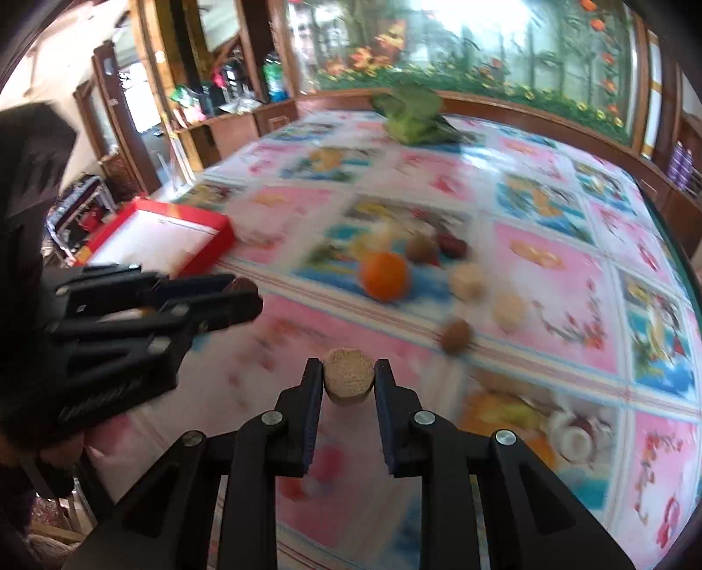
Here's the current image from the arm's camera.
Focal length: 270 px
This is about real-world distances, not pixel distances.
Input: From the point at (x=415, y=183), how far is the point at (x=167, y=169)?
Output: roughly 390.1 cm
Input: From the camera, how far is the point at (x=343, y=422)?
Output: roughly 12.7 cm
Input: Estimate the true distance between the point at (x=328, y=149) and the point at (x=234, y=113).
Output: roughly 123.0 cm
Input: depth of the point at (x=234, y=113)
Output: roughly 113.1 cm
Input: Need depth of the point at (x=545, y=248) from the camera.
Output: roughly 18.7 cm
Input: Please determine how far apart the point at (x=545, y=248) and the point at (x=476, y=174) are.
Output: roughly 14.2 cm
Input: Is the point at (x=476, y=174) more remote from the camera than the point at (x=167, y=169)?
Output: nope
Input: Which one is less deep in the scene, the point at (x=328, y=149) or the point at (x=415, y=183)?
Output: the point at (x=415, y=183)
